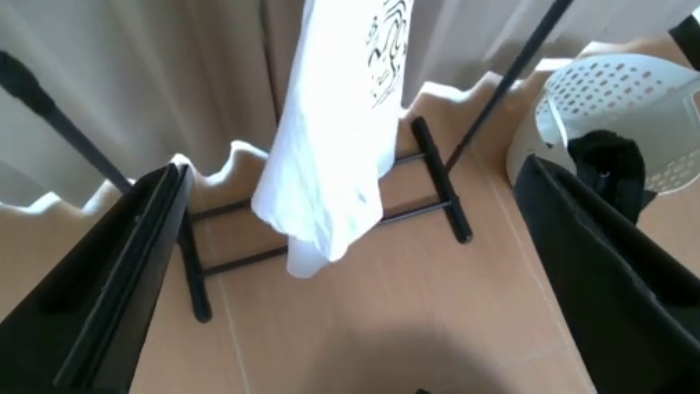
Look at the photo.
What's the camera's distance to the point at (490, 3)? No need to be exact. Roughly 108 centimeters.
Depth reading at the point at (248, 307)? No need to be exact. Roughly 120 centimeters.
Is the point at (612, 65) less than 52 centimeters out from the lens? Return a boolean. False
Tell me the distance from the camera to the point at (76, 156). No need to be exact. Roughly 107 centimeters.
which is nearer, the point at (25, 20) or the point at (518, 29) The point at (25, 20).
How much distance separates the camera from the point at (621, 51)? No need to be exact. Roughly 155 centimeters.
What is the Euclidean distance between the point at (76, 156) and the point at (518, 29)? No need to be exact. Roughly 117 centimeters.
Judging from the image, how far is the point at (612, 65) from the point at (25, 20)? No need to be exact. Roughly 129 centimeters.
